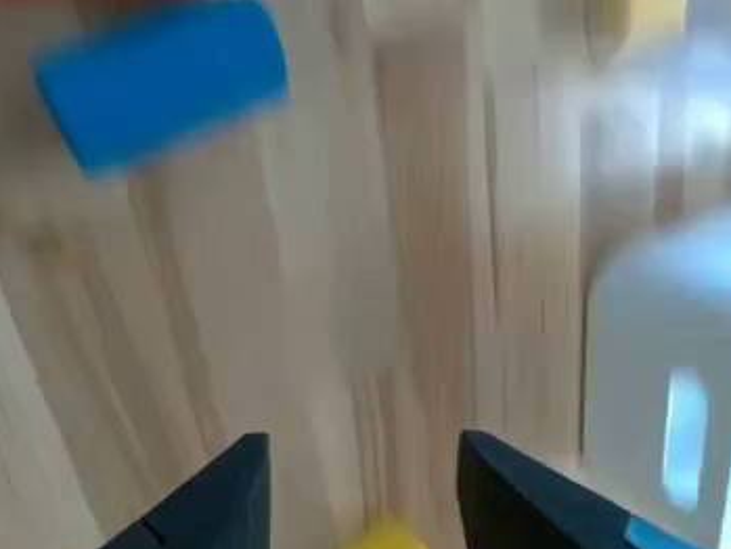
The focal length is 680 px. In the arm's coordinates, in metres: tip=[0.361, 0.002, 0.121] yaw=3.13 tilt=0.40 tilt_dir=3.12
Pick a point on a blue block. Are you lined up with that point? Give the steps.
Blue block: at (158, 80)
Going straight down, the gripper lands at: (183, 269)
Offset right in the image ≈ -0.010 m
Offset up in the image ≈ 0.057 m
Image right, in the arm's axes = (cos(yaw), sin(yaw)) = (cos(3.13), sin(3.13)) = (-1.000, 0.012)
Image up, in the arm's axes = (-sin(yaw), cos(yaw)) = (-0.012, -1.000)
Move = offset right × image right + offset up × image up = -0.010 × (-1.000, 0.012) + 0.057 × (-0.012, -1.000) = (0.009, -0.057) m
Target = tip + move = (0.361, 0.002) + (0.009, -0.057) = (0.370, -0.055) m
Length of the move = √(0.009² + (-0.057)²) = 0.058 m
Lined up (within 0.02 m)? 0.058 ≥ 0.02, so no
